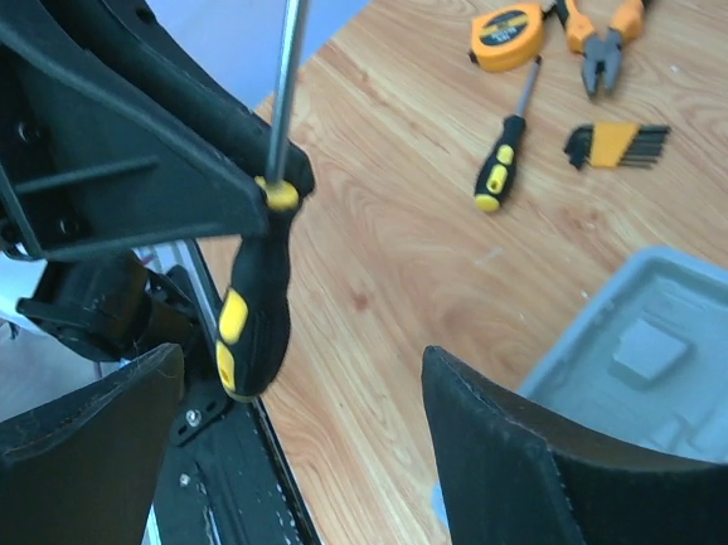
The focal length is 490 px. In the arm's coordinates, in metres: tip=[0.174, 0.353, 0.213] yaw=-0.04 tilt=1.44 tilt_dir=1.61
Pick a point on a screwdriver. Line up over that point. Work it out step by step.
Screwdriver: pixel (496, 176)
Spot straight below the gripper: (473, 476)
Offset right in the image ≈ 0.057 m
Offset up in the image ≈ 0.196 m
Image right, in the arm's axes = (cos(yaw), sin(yaw)) = (cos(-0.04), sin(-0.04)) = (0.999, -0.040)
Image up, in the arm's axes = (-sin(yaw), cos(yaw)) = (0.040, 0.999)
Move = offset right × image right + offset up × image up = 0.057 × (0.999, -0.040) + 0.196 × (0.040, 0.999) = (0.065, 0.194) m
Goal = tip + move = (0.174, 0.353) + (0.065, 0.194) = (0.239, 0.547) m
Distance to move = √(0.065² + 0.194²) = 0.205 m
Lined up already (within 0.02 m)? 0.205 ≥ 0.02, so no
